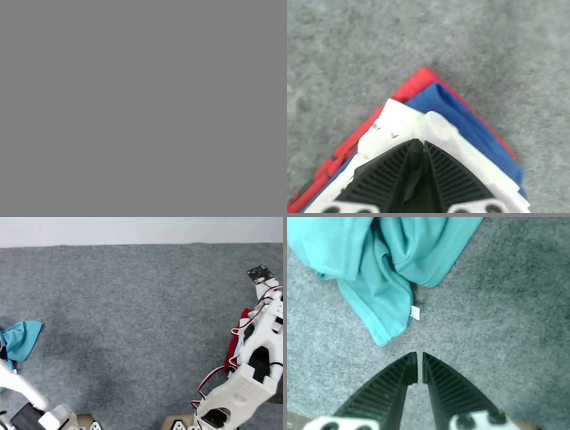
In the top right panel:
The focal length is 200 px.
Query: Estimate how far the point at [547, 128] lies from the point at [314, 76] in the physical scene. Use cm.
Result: My estimate is 25 centimetres.
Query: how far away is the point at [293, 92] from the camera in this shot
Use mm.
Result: Looks like 155 millimetres.
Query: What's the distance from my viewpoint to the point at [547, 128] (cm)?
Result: 24 centimetres.
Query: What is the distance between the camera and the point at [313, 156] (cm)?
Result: That's 17 centimetres.
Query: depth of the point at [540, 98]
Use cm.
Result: About 23 centimetres.
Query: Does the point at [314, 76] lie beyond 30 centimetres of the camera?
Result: no
